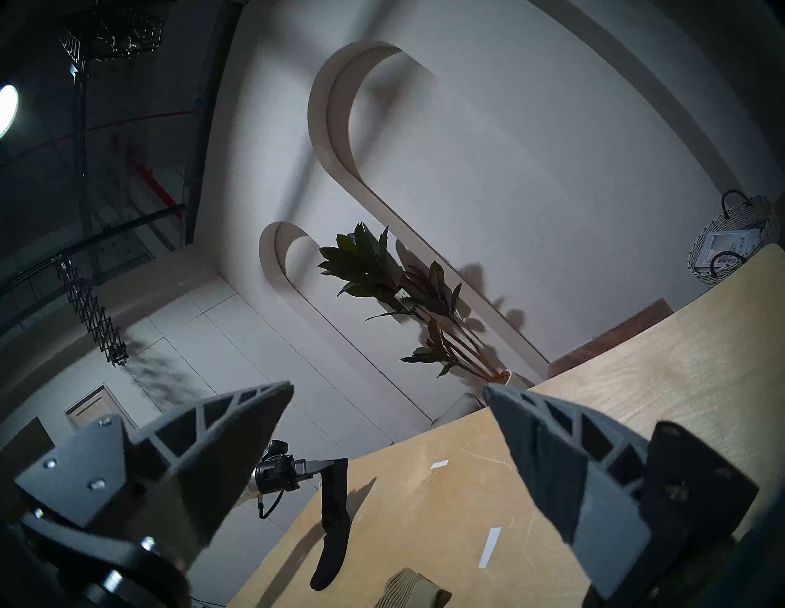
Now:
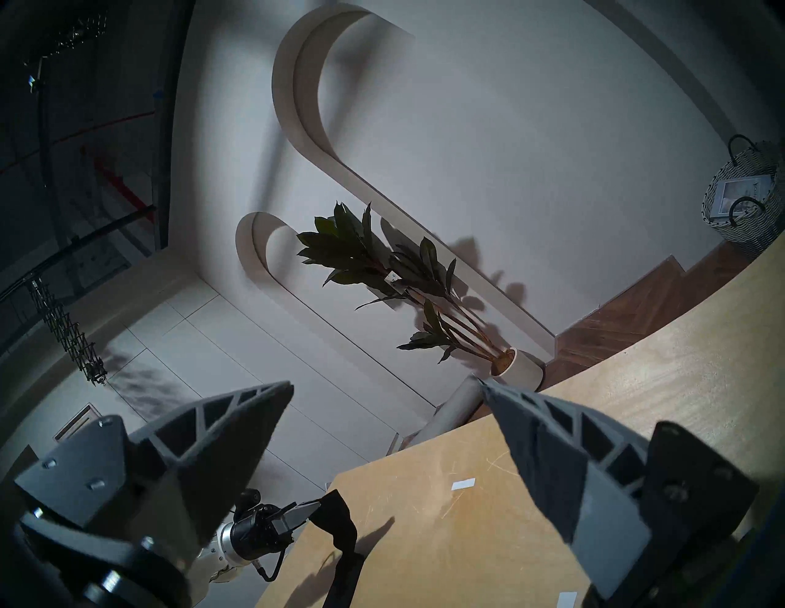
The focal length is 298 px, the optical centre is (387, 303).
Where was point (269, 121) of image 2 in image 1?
[302, 140]
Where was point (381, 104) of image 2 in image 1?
[405, 136]
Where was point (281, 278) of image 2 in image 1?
[298, 285]
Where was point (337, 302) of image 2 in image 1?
[348, 311]
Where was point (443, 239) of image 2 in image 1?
[452, 263]
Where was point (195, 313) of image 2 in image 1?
[213, 309]
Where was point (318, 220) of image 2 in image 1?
[339, 237]
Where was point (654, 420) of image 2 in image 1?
hidden
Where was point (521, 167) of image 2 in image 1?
[528, 205]
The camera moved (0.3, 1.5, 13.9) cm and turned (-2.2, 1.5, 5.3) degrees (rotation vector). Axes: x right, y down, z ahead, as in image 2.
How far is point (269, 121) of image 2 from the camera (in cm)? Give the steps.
Match in image 1: (302, 140)
Lens distortion: too large to triangulate
Depth by eye ≈ 158.3 cm
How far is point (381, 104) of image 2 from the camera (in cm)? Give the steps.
Match in image 1: (405, 136)
Lens distortion: too large to triangulate
Depth by eye ≈ 147.6 cm
